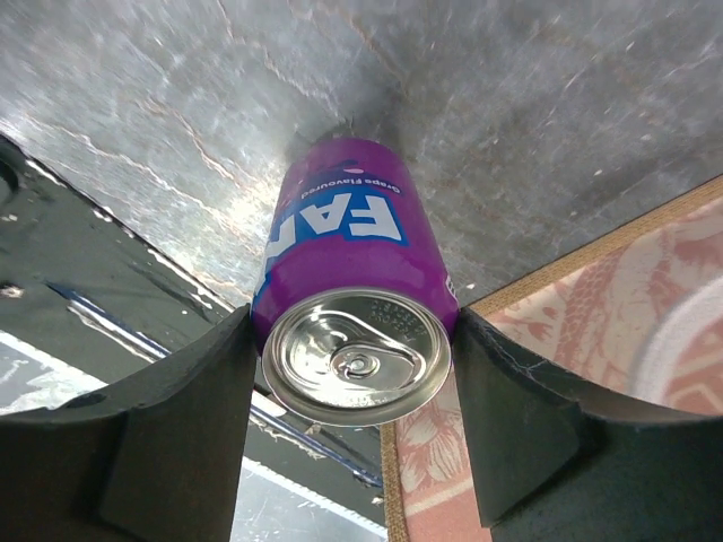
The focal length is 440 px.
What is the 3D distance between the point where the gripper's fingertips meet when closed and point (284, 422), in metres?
0.231

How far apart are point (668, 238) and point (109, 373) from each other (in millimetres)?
359

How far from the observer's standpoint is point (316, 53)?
19.4cm

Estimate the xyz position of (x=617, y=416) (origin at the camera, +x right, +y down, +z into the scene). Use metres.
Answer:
(0.037, 0.021, 0.064)

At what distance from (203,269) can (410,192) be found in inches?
5.72

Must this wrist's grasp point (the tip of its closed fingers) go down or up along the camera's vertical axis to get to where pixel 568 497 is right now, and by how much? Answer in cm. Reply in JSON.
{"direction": "down", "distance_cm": 1.8}

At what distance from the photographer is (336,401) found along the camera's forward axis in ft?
0.422

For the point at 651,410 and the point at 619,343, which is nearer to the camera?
the point at 651,410

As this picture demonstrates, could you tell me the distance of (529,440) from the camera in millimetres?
82

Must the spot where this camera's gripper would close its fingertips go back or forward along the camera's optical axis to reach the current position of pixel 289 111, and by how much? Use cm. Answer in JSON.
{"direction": "forward", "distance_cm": 5.8}

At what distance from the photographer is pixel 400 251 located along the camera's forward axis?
0.412 ft

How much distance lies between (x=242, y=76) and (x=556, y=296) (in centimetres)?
21.6

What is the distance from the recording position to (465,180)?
0.775 ft

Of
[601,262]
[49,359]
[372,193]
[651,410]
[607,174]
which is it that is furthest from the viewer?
[49,359]

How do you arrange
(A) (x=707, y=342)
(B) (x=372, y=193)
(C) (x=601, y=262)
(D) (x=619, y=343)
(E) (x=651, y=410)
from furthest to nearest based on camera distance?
1. (C) (x=601, y=262)
2. (D) (x=619, y=343)
3. (A) (x=707, y=342)
4. (B) (x=372, y=193)
5. (E) (x=651, y=410)

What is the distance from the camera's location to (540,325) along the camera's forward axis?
26.1 cm

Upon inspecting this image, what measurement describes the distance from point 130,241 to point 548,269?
247 millimetres

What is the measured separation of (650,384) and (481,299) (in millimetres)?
114

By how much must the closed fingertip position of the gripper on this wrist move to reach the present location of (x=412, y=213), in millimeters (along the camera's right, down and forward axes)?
(19, -37, 1)

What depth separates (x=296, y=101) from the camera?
206mm

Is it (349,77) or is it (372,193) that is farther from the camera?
(349,77)

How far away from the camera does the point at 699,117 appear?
0.735 ft

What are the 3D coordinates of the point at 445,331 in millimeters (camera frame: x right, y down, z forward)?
(24, 17, 124)

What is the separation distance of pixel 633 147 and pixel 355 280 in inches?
7.76

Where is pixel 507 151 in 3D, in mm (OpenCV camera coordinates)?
(76, -63, 228)

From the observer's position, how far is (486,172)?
0.234 meters

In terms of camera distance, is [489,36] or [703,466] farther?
[489,36]
